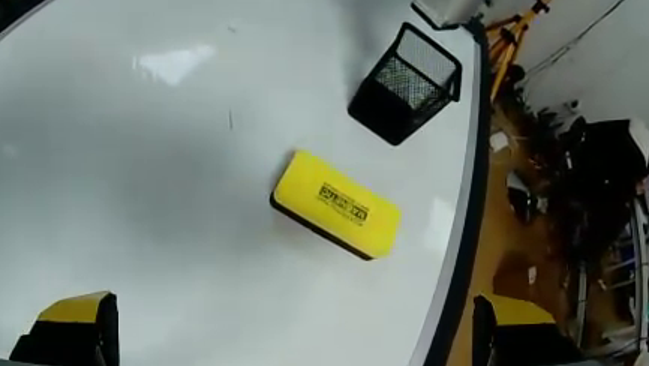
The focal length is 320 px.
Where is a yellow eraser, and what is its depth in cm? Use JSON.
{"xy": [315, 194], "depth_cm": 26.6}
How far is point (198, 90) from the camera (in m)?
0.289
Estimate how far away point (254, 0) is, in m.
0.378
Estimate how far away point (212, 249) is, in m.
0.231
